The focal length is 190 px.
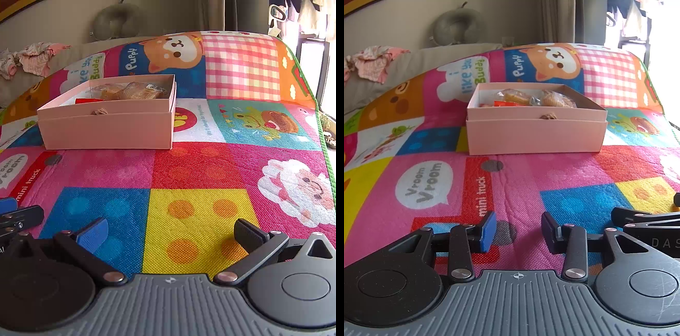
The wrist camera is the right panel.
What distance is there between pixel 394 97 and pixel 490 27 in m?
0.951

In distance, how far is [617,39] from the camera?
215.9 cm

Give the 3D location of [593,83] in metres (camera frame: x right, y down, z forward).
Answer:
(0.212, -0.223, 0.438)

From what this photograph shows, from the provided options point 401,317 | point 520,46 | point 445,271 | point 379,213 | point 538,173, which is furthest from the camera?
point 520,46

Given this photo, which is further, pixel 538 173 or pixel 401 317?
pixel 538 173

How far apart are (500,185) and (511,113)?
9.2cm

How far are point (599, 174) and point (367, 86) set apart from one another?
1273 millimetres

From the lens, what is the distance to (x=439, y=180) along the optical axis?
21.1 centimetres

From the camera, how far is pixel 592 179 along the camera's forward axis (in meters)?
0.221

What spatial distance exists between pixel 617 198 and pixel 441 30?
123.8 cm

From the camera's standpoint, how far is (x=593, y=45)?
0.475 metres

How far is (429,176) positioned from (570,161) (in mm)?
183

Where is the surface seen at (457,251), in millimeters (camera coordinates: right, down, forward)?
(-23, 34, 73)

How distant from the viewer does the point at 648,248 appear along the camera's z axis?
0.211ft

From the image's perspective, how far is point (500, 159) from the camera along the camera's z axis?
25.5 centimetres

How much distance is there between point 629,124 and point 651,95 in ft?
0.747

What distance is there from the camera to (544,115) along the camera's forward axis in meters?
0.241

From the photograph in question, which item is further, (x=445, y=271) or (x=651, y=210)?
(x=651, y=210)

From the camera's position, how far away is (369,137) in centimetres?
38.0

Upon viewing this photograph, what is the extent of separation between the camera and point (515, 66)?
419 mm

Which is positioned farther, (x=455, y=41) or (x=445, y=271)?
(x=455, y=41)

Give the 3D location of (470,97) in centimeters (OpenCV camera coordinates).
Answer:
(-9.7, -16.2, 42.0)

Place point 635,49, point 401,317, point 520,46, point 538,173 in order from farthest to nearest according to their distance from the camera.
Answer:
point 635,49
point 520,46
point 538,173
point 401,317
